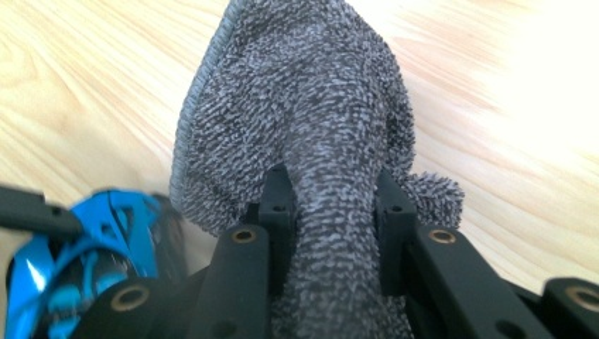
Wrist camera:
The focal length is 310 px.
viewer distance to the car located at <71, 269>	5.0 in
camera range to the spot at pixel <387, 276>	2.8 in
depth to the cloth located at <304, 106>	3.2 in
